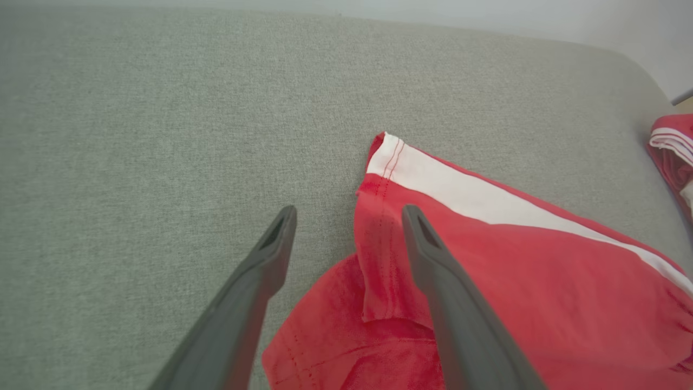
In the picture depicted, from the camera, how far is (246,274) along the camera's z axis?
0.247 feet

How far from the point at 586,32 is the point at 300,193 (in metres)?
0.725

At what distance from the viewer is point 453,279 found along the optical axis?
0.072 metres

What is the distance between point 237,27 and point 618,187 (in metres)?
0.400

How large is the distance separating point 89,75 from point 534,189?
0.359 meters

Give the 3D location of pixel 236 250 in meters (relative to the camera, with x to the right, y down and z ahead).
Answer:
(-0.065, 0.026, 0.153)

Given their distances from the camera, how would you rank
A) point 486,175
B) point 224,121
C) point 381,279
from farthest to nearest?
1. point 486,175
2. point 224,121
3. point 381,279

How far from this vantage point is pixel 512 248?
0.158 m

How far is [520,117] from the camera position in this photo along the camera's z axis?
25.7cm

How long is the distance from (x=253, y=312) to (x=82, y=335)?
0.127 meters

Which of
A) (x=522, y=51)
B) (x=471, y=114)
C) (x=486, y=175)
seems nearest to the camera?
(x=486, y=175)

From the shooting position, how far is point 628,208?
0.245m

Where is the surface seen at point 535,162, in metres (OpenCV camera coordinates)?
(0.172, -0.039, 0.236)

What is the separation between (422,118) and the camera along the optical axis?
227 millimetres

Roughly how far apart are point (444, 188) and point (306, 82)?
5.52 inches

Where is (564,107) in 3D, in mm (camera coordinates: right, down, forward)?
(242, -109, 283)

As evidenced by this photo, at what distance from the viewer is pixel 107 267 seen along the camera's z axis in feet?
0.447

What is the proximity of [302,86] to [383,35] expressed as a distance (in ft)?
0.413

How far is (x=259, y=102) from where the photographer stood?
198mm

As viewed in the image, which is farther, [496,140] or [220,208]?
[496,140]

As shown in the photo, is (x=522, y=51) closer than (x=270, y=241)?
No

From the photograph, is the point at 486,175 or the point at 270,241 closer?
the point at 270,241

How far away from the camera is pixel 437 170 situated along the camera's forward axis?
0.197 metres
